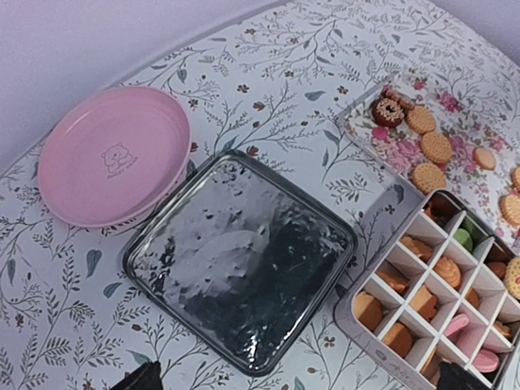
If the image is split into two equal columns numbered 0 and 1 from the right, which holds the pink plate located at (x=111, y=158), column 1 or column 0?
column 1
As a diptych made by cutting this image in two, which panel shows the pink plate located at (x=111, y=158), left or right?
left
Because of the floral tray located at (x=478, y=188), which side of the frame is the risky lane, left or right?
right
